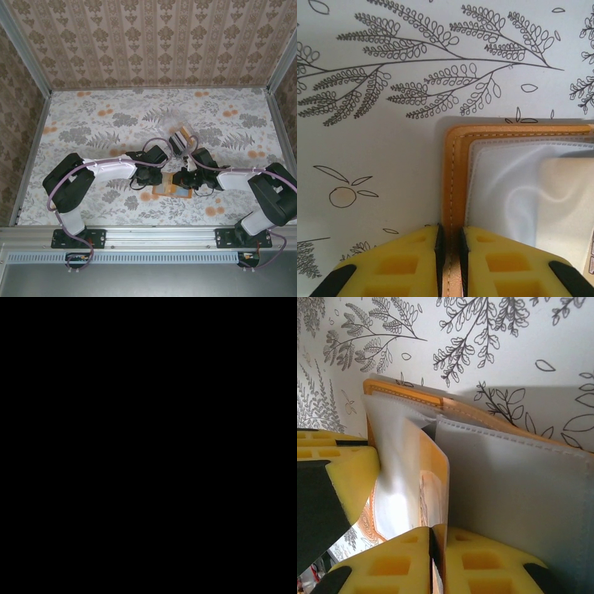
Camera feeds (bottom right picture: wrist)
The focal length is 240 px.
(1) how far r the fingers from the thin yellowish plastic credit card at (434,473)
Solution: 2.7cm
